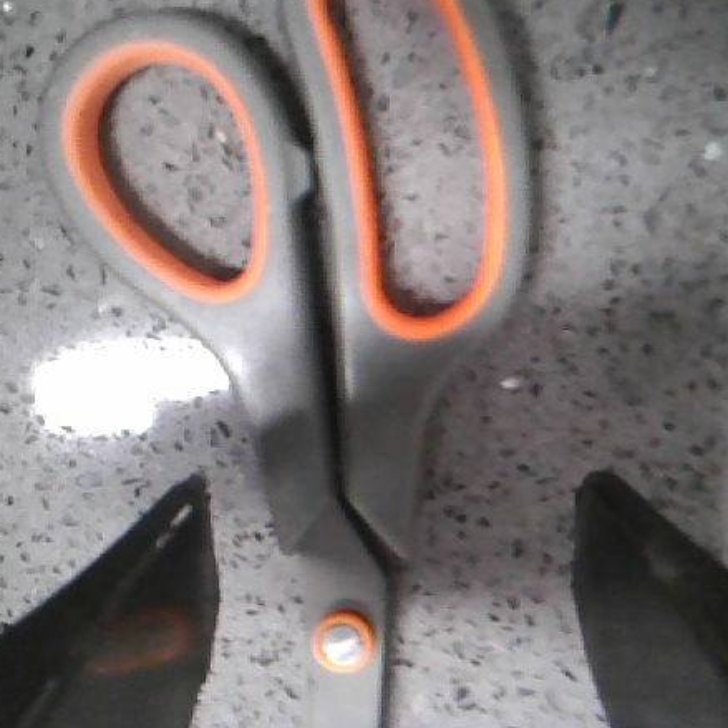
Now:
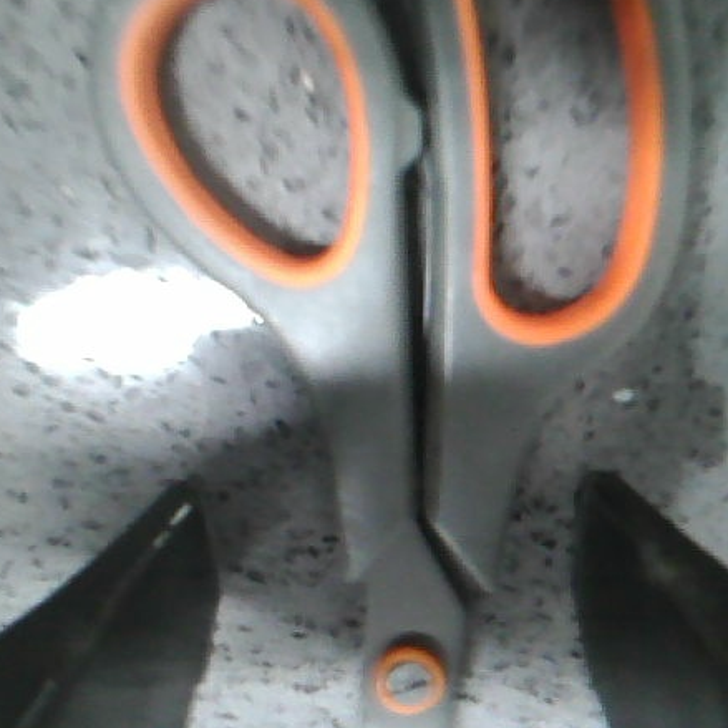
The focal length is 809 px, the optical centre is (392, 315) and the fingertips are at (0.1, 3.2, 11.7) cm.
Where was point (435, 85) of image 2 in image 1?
[318, 131]
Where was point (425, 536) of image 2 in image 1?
[346, 513]
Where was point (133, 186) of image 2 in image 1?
[79, 229]
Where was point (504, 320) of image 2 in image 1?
[391, 320]
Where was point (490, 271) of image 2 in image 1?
[376, 279]
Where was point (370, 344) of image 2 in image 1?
[282, 346]
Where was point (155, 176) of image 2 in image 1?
[96, 219]
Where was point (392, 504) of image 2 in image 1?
[313, 487]
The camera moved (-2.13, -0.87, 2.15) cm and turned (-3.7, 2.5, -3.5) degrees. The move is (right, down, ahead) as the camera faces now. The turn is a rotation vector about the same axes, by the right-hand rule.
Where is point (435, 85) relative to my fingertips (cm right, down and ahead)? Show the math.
In image 1: (318, 131)
Lens distortion: small
Without the rotation = (318, 131) rotated by (3.7, -2.5, 3.5) degrees = (294, 69)
Disparity in x = 294 − 435 = -141 px
Pixels from centre = 294 − 392 = -98 px
Depth = (focal length × move right − pixels from centre × move ahead) / disparity = (809 × (-2.13) − (-98) × 2.15) / (-141) = (-1723.17 − (-210.7)) / (-141) = -1512.47 / (-141) = 10.7 cm
Right of the camera = (x − centre x) × depth / focal length = (435 − 392) × 10.7 / 809 = 0.6 cm
Down from the camera = (y − centre y) × depth / focal length = (85 − 315) × 10.7 / 809 = -3.0 cm
From the fingertips = (right, down, depth) − fingertips = (0.6, -3.0, 10.7) − (0.1, 3.2, 11.7) = (0.5, -6.2, -1.0) cm
Between the fingers? no
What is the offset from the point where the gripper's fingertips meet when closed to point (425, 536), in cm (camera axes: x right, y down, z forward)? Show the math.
In image 1: (346, 513)
Lens distortion: small
Without the rotation = (346, 513) rotated by (3.7, -2.5, 3.5) degrees = (301, 455)
Disparity in x = 301 − 425 = -124 px
Pixels from centre = 301 − 392 = -91 px
Depth = (focal length × move right − pixels from centre × move ahead) / disparity = (809 × (-2.13) − (-91) × 2.15) / (-124) = (-1723.17 − (-195.65)) / (-124) = -1527.52 / (-124) = 12.3 cm
Right of the camera = (x − centre x) × depth / focal length = (425 − 392) × 12.3 / 809 = 0.5 cm
Down from the camera = (y − centre y) × depth / focal length = (536 − 315) × 12.3 / 809 = 3.4 cm
From the fingertips = (right, down, depth) − fingertips = (0.5, 3.4, 12.3) − (0.1, 3.2, 11.7) = (0.4, 0.2, 0.6) cm
Between the fingers? yes
